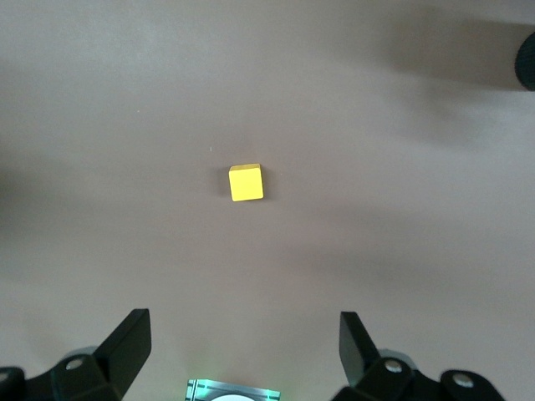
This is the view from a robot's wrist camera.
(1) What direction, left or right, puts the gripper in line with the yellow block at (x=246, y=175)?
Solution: left
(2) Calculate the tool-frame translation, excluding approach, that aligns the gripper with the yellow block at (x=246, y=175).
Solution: left 0.022 m, up 0.060 m
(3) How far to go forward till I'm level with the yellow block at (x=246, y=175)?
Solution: 0.349 m
